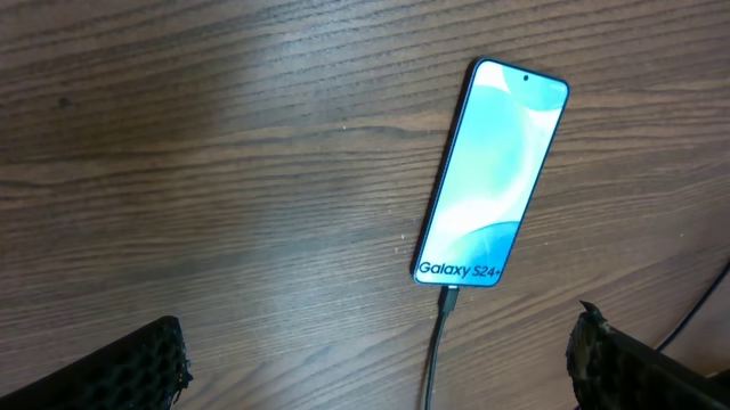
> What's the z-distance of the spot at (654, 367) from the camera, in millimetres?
65 millimetres
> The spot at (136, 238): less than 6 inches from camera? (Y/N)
N
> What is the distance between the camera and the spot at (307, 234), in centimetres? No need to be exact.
24 centimetres
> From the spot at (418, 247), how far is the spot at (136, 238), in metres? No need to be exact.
0.18 metres
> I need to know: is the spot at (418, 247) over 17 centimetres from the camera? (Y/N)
Y
